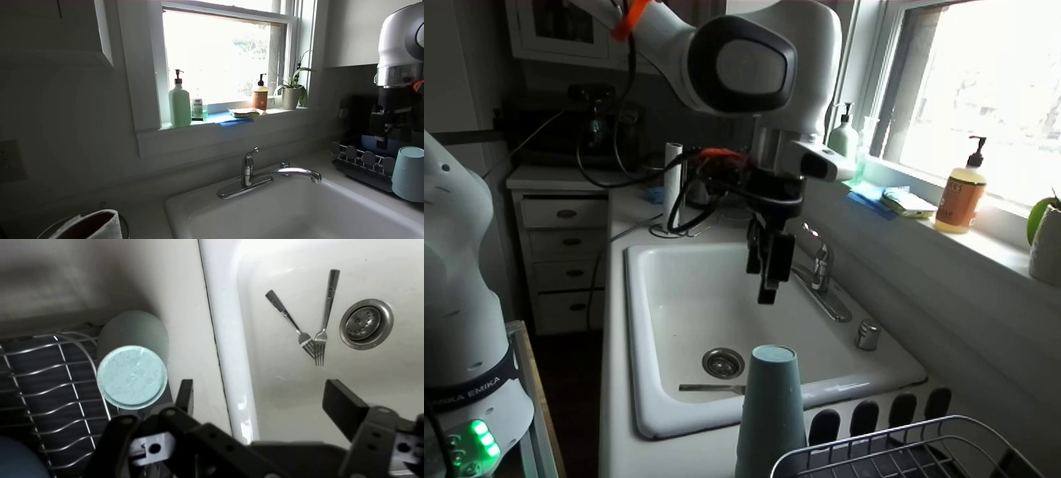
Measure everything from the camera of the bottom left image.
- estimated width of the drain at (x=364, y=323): 0.11 meters
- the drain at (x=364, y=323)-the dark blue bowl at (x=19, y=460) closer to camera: the dark blue bowl
